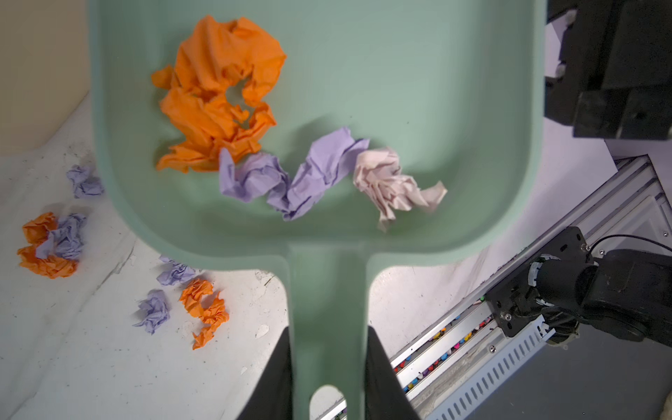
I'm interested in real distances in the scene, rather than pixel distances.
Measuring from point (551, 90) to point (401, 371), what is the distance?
334 millimetres

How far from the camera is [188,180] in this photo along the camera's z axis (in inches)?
3.78

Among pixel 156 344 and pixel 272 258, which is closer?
pixel 272 258

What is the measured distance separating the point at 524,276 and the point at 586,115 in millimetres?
336

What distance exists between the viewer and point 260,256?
0.072 m

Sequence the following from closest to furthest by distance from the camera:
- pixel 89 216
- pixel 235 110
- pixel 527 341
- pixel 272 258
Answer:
pixel 272 258, pixel 235 110, pixel 89 216, pixel 527 341

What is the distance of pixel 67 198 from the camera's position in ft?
0.829

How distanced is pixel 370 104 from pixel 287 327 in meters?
0.089

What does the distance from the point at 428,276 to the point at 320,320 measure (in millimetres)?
298

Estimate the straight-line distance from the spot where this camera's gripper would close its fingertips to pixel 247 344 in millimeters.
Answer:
237

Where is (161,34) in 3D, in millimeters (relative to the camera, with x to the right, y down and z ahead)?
(-65, -62, 91)

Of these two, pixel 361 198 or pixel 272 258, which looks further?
pixel 361 198

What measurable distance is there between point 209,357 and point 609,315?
445mm

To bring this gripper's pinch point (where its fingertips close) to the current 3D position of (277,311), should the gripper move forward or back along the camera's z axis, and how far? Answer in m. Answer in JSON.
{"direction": "forward", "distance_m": 0.197}

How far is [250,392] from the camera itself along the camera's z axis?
281mm

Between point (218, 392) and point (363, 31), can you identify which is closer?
point (363, 31)

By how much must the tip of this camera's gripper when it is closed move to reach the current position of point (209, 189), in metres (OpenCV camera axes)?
(-0.049, -0.058, 0.004)

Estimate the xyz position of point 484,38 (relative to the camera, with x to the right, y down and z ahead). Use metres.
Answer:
(0.060, -0.061, 0.092)

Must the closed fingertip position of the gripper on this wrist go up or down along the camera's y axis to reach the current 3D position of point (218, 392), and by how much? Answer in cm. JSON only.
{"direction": "down", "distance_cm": 15.1}

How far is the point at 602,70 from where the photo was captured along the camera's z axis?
105 mm

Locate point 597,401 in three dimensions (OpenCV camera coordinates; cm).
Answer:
(43.1, 29.3, 38.1)

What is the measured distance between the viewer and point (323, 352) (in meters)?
0.077

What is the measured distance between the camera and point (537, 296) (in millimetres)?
351

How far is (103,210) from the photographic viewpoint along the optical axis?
0.850 feet

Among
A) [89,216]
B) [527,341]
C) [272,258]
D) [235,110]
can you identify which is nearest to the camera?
[272,258]

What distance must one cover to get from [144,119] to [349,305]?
3.68 inches

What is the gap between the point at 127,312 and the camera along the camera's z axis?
0.260m
